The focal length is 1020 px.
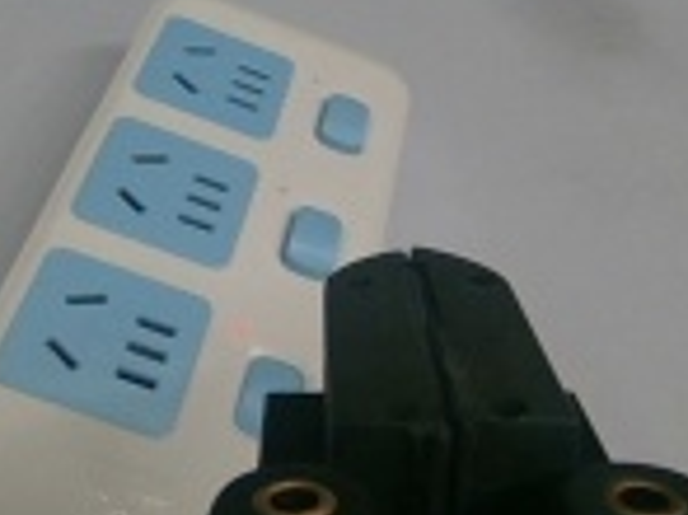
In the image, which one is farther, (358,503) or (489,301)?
(489,301)

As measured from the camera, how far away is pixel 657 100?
0.364 metres

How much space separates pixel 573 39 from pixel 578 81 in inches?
0.99

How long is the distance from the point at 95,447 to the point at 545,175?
184 millimetres

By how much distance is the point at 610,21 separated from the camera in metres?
0.389

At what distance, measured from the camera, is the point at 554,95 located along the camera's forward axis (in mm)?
344

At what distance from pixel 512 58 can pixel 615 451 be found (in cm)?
15.2

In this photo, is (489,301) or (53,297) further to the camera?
(53,297)

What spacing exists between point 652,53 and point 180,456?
27.4 cm

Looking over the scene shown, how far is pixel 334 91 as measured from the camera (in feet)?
0.850

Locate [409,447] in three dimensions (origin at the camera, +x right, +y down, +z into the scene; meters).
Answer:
(0.005, 0.015, 0.079)

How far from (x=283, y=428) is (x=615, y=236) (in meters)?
0.235

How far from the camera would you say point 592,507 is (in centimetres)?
7.2

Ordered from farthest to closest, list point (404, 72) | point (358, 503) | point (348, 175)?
point (404, 72), point (348, 175), point (358, 503)

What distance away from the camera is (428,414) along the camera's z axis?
0.265 feet

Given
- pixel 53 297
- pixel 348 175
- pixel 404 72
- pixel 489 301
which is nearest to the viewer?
pixel 489 301

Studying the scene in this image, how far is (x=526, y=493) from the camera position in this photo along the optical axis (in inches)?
3.11

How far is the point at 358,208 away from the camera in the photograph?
23.5 cm

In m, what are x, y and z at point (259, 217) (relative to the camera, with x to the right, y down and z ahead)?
(-0.019, -0.009, 0.222)

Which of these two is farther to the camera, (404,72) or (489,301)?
(404,72)

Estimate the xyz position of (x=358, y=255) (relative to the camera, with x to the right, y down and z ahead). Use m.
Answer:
(0.003, 0.000, 0.226)

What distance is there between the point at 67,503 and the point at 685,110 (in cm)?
27.6

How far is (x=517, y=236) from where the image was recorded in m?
0.292
